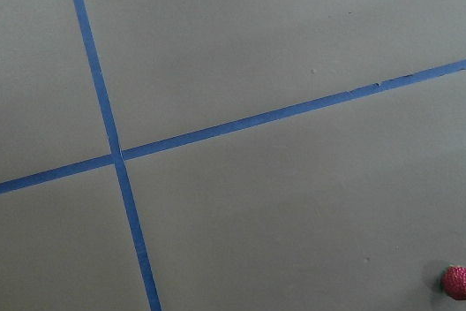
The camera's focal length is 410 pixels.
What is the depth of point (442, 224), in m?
0.401
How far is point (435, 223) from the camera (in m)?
0.401
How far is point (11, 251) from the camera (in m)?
0.384
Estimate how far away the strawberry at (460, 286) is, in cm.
37.3
